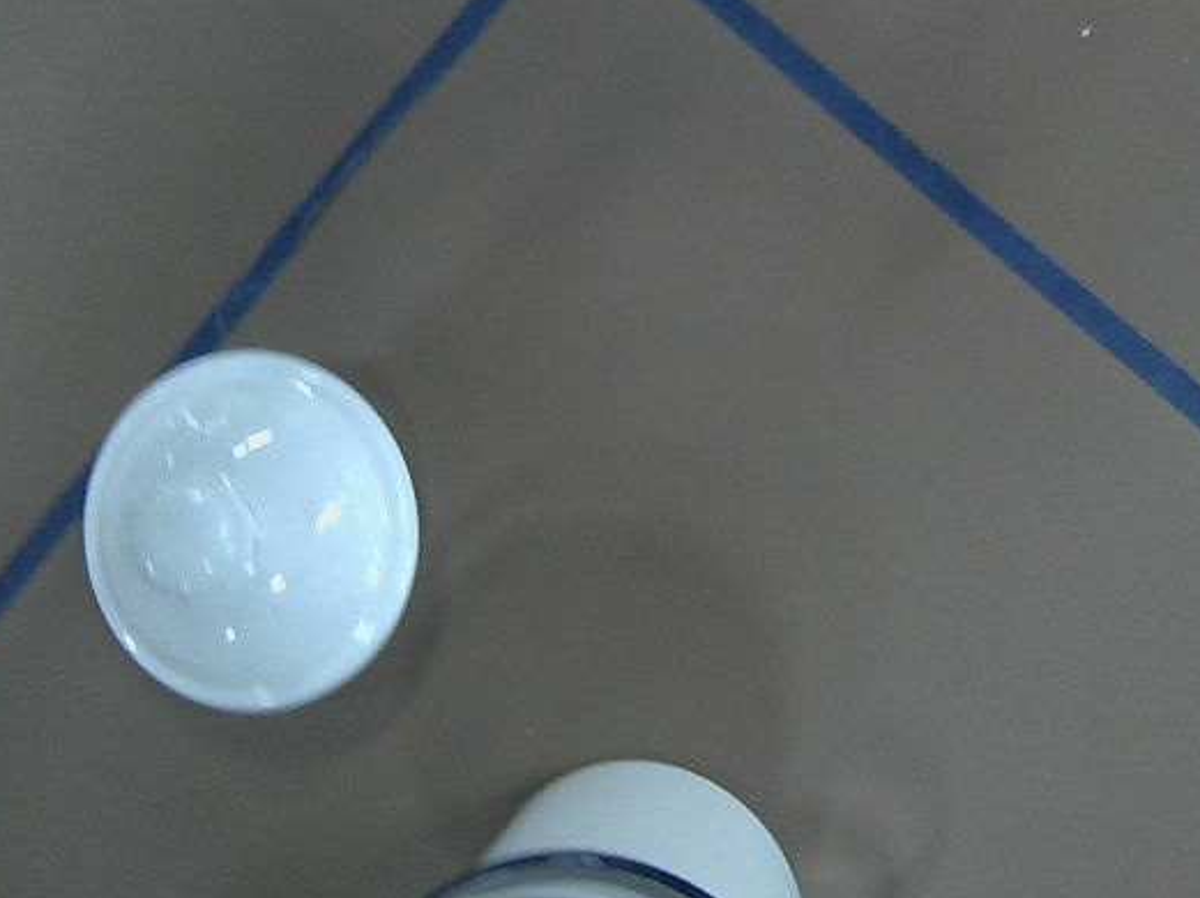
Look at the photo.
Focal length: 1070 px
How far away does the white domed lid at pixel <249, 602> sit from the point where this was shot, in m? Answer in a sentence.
In camera coordinates, the white domed lid at pixel <249, 602> has a depth of 0.335 meters.

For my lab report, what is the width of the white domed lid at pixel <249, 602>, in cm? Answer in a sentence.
The white domed lid at pixel <249, 602> measures 10.2 centimeters across.

